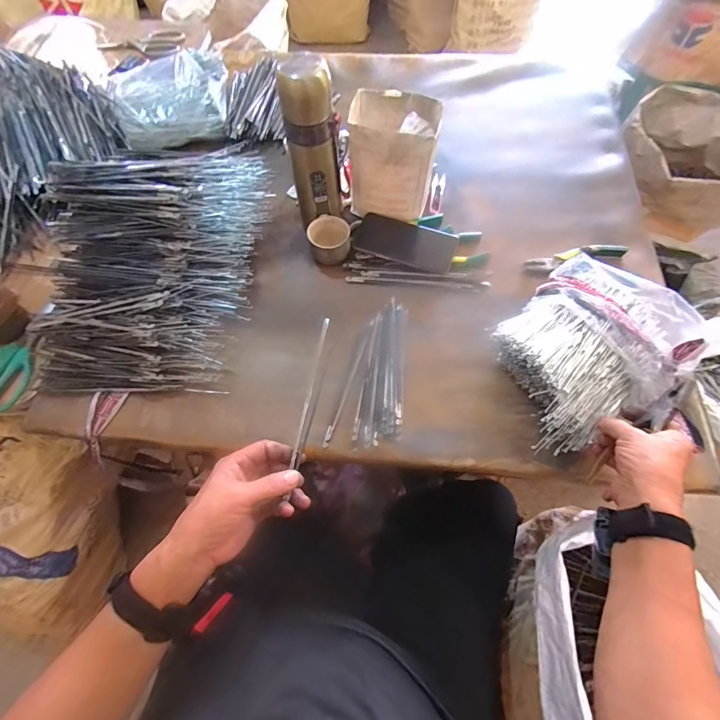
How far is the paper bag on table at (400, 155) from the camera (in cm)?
56.5
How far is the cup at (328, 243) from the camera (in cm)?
57.5
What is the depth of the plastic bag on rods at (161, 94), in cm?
71.7
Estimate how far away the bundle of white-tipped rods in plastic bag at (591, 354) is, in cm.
46.2
